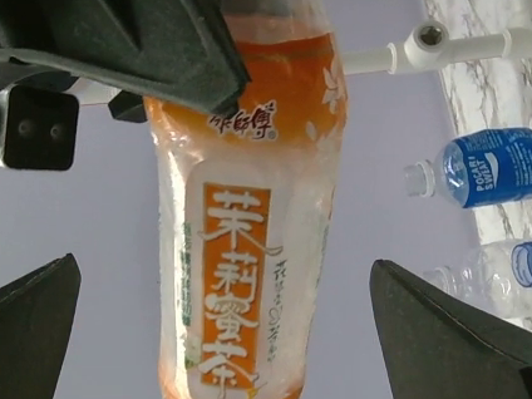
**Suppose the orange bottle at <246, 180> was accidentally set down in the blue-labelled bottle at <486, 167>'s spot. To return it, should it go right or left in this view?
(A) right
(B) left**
(B) left

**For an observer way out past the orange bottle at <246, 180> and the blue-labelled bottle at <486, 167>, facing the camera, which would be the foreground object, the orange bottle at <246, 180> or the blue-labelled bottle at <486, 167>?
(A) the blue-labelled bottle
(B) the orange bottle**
(A) the blue-labelled bottle

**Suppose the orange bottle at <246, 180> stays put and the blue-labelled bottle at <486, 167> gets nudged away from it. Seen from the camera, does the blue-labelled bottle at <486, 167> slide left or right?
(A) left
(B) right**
(B) right

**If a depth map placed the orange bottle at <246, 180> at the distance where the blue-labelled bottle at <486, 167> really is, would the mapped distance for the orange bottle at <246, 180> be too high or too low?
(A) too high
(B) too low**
(A) too high

